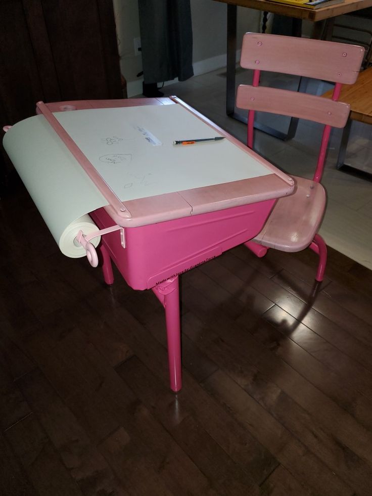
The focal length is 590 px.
Input: Which one is closer to the lens, the pink children's desk seen at 178,224 or the chair backrest slat seen at 301,57, in this image?
Output: the pink children's desk
Input: Which one is closer to the lens, the dry erase marker seen at 197,140 or the spot at pixel 212,326, in this image?
Output: the dry erase marker seen at 197,140
Input: Which one is closer to the lens, the paper roll seen at 54,182 or the pink chair seen at 327,111, in this image?
Output: the paper roll
Input: Which one is closer to the lens, the spot at pixel 119,140 or the spot at pixel 43,359, in this image?
Output: the spot at pixel 119,140
Input: So how far away from us is the spot at pixel 348,387 in this picture?
Output: ~1.68 m
